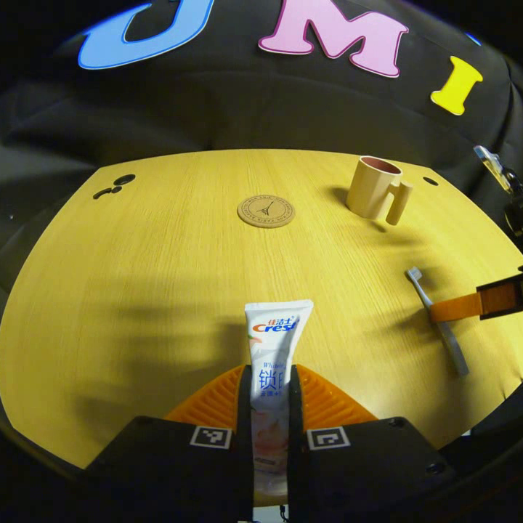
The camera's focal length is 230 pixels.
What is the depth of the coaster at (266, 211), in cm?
36.7
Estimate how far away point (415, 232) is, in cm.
36.3
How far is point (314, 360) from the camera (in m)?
0.212
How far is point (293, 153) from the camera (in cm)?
53.3
